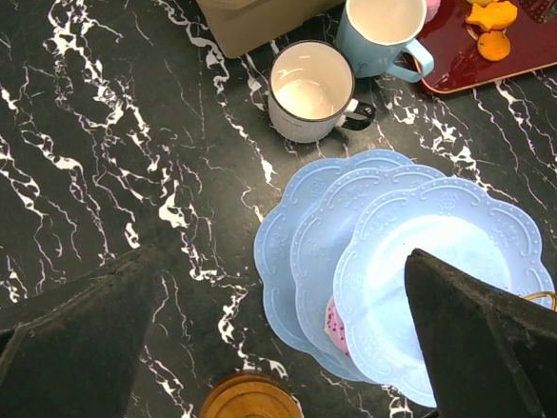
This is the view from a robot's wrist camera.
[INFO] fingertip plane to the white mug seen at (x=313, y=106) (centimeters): 26.0
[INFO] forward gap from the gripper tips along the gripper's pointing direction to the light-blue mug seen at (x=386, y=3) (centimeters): 34.3
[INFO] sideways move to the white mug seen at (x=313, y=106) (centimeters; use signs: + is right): 2.9
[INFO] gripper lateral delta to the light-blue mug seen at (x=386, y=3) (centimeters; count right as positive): 10.3
